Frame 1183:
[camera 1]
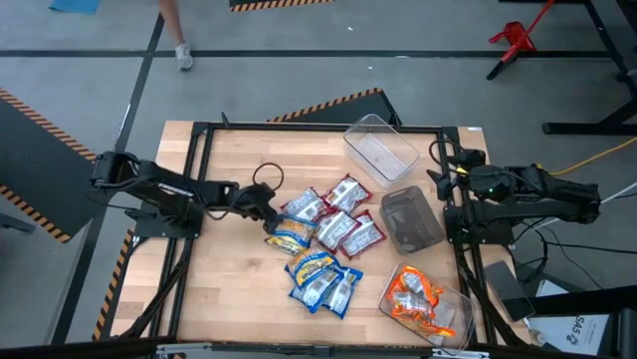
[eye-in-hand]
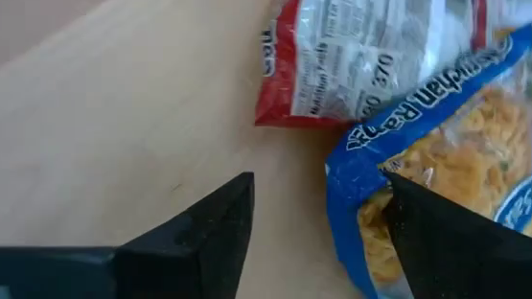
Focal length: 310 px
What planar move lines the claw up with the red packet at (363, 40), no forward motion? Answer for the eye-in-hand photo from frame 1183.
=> 1.8 cm right, 4.7 cm up
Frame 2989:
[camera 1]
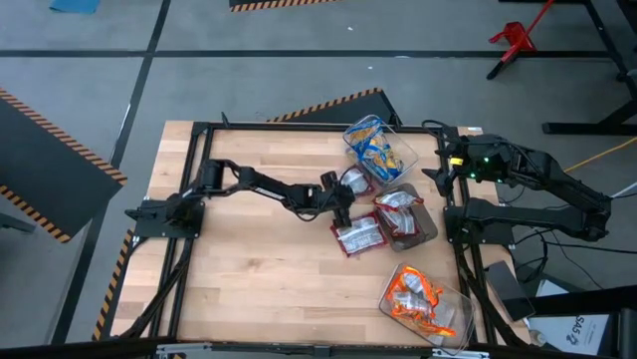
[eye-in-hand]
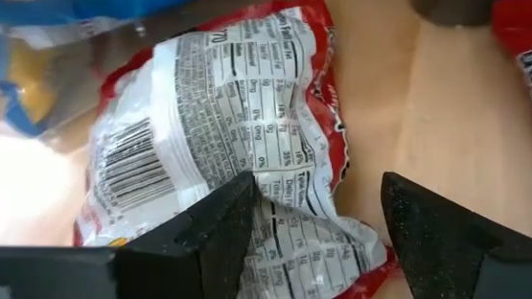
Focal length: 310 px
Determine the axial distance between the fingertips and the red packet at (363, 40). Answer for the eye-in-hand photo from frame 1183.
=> 2.4 cm
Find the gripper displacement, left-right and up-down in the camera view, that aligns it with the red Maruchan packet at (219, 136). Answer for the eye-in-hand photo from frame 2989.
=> 3.4 cm left, 1.7 cm up
